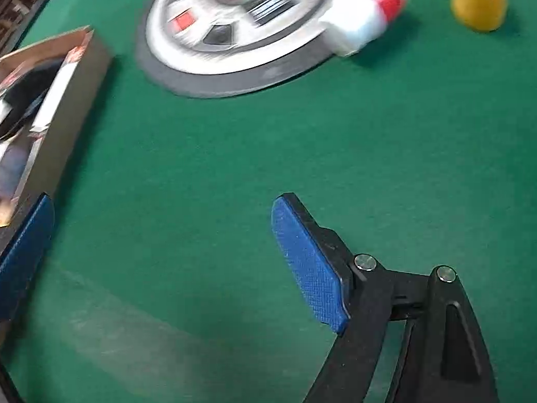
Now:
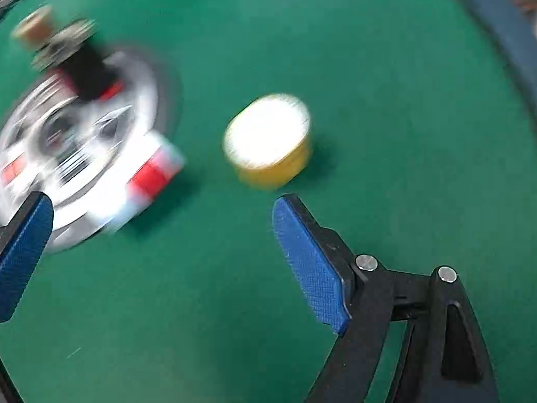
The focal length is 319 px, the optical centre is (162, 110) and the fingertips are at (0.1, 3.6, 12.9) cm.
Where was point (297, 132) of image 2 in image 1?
out of view
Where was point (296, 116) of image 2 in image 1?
out of view
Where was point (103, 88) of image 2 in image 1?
out of view
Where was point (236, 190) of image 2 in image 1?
[455, 30]
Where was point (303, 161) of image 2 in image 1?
[502, 14]
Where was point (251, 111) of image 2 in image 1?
out of view
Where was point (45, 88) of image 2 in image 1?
out of view
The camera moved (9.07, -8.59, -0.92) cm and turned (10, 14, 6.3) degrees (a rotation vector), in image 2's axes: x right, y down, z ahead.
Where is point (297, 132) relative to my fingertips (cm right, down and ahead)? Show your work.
In image 1: out of view, so can't triangulate
Depth ≈ 15.3 cm
Right of the camera ≈ 7.0 cm
Down from the camera ≈ 1.1 cm
Offset = (right, down, depth) - fingertips = (7.0, 1.1, 15.3) - (0.1, 3.6, 12.9) = (6.9, -2.5, 2.4) cm
Between the fingers? no
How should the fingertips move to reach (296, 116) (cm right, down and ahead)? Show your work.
In image 1: out of view, so can't triangulate
Depth ≈ 15.8 cm
Right of the camera ≈ 7.1 cm
Down from the camera ≈ 0.3 cm
Offset = (right, down, depth) - fingertips = (7.1, 0.3, 15.8) - (0.1, 3.6, 12.9) = (7.0, -3.3, 2.9) cm
Between the fingers? no
